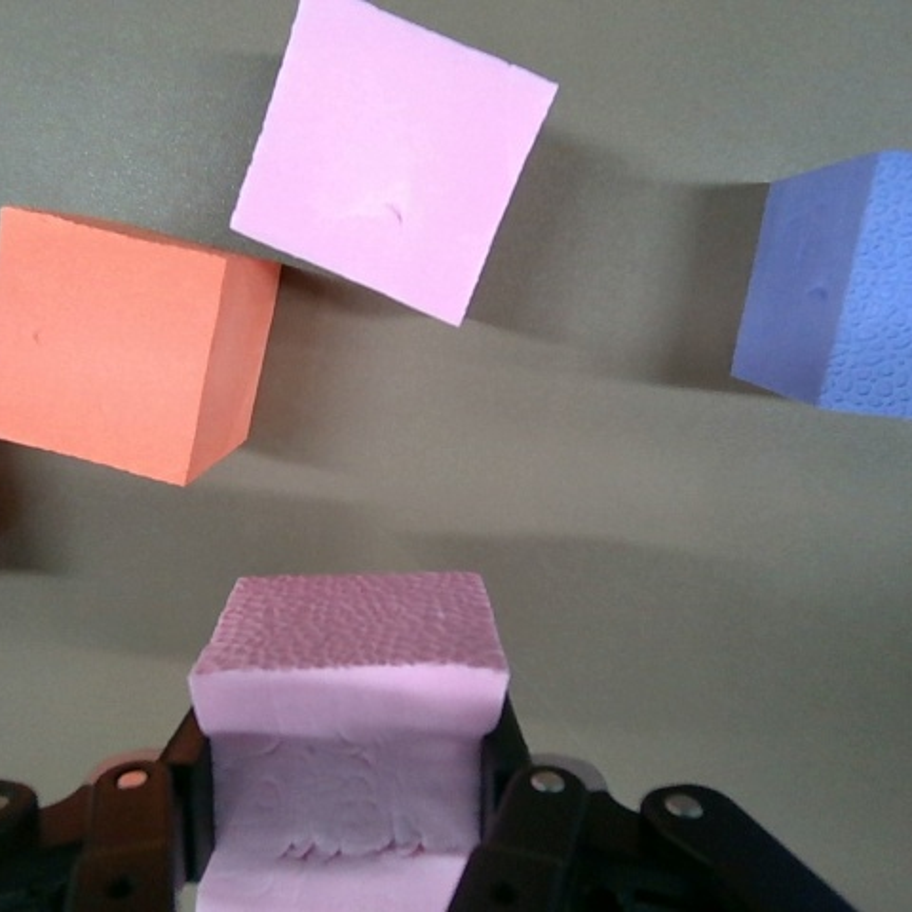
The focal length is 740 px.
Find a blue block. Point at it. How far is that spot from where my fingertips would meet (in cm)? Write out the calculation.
Where the fingertips would meet: at (354, 742), depth ≈ 16.4 cm
Blue block: at (874, 303), depth ≈ 17.5 cm
Forward = object depth - fingertip depth = 17.5 - 16.4 = 1.1 cm
Right of the fingertips ≈ 12.4 cm
Down from the fingertips ≈ -10.1 cm
Total distance = √(forward² + right² + down²) = √(1.1² + 12.4² + (-10.1)²) = 16.0 cm
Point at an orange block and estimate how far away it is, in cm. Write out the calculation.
Position in the image: (126, 341)
Edge pixels: (96, 461), (143, 230)
Size in pixels = √((143 - 96)² + (461 - 230)²) = 236 px
Actual size ≈ 6.2 cm
Depth = focal length · actual size / size in pixels = 740 · 6.2 / 236 = 19.4 cm
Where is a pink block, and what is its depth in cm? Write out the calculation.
Position in the image: (401, 132)
Edge pixels: (270, 106), (505, 203)
Size in pixels = √((505 - 270)² + (203 - 106)²) = 254 px
Actual size ≈ 6.0 cm
Depth = focal length · actual size / size in pixels = 740 · 6.0 / 254 = 17.5 cm
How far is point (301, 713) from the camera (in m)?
0.130
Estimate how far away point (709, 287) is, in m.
0.233
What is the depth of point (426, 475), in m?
0.255
